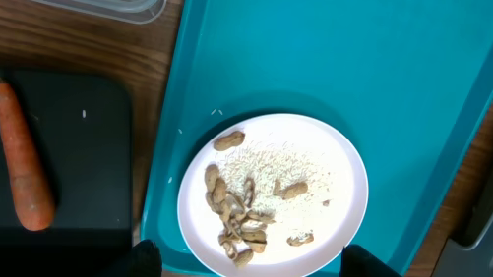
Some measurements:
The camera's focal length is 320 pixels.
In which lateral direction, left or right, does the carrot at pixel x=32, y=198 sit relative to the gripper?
left
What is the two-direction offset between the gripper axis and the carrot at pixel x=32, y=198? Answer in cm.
left 18.2 centimeters, then down 8.5 centimeters
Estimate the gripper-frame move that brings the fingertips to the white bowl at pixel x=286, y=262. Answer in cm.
right 3.9 centimeters, then down 19.9 centimeters, then forward 18.6 centimeters
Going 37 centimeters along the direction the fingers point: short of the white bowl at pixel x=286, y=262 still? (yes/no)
no
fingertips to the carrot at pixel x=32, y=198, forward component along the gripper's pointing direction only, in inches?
5.8 inches
